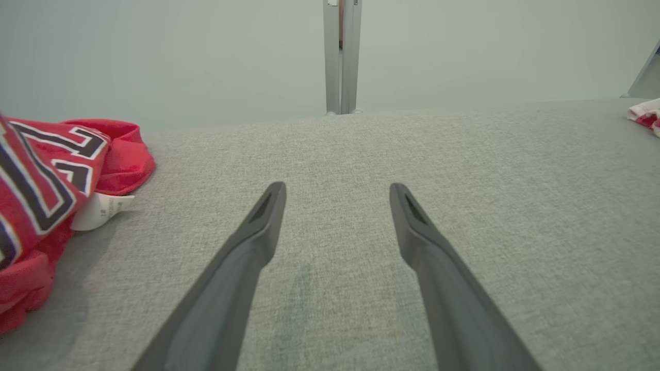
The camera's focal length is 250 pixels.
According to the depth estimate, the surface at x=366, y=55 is fifty-seven centimetres from the camera.
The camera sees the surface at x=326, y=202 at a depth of seventeen centimetres.
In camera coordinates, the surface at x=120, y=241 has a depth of fifteen centimetres.
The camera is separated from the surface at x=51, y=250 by thirteen centimetres.
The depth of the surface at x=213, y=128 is twenty-nine centimetres.
